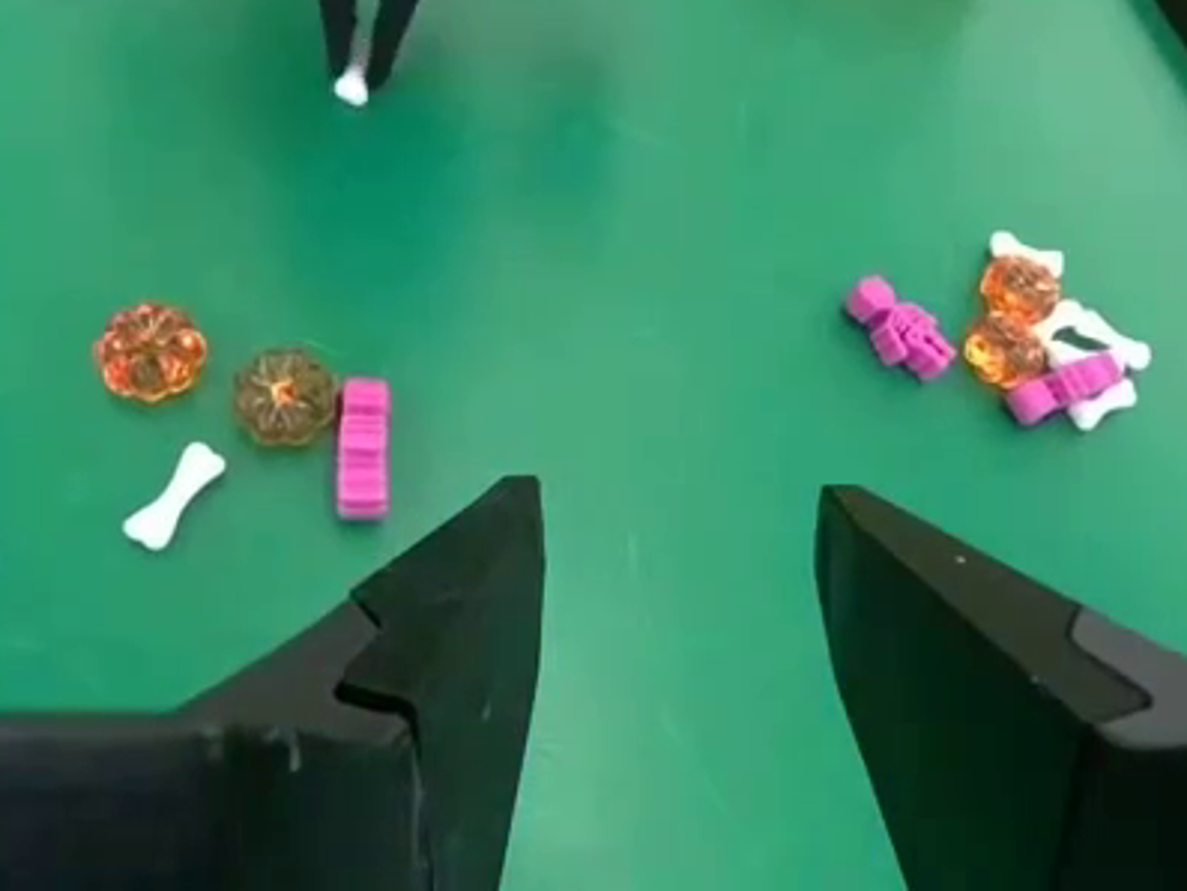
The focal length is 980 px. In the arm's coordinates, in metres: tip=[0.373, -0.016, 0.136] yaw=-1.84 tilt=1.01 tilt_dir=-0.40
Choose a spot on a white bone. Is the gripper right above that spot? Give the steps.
White bone: at (171, 500)
Going straight down, the gripper lands at: (525, 779)
Offset right in the image: about -0.084 m
Offset up in the image: about 0.052 m
Image right, in the arm's axes = (cos(yaw), sin(yaw)) = (cos(-1.84), sin(-1.84)) = (-0.266, -0.964)
Image up, in the arm's axes = (-sin(yaw), cos(yaw)) = (0.964, -0.266)
Move = offset right * image right + offset up * image up = -0.084 * (-0.266, -0.964) + 0.052 * (0.964, -0.266) = (0.072, 0.067) m
Target = tip + move = (0.373, -0.016) + (0.072, 0.067) = (0.445, 0.051) m
Length of the move = sqrt(0.072^2 + 0.067^2) = 0.098 m
Lined up (within 0.02 m)? 0.098 >= 0.02, so no
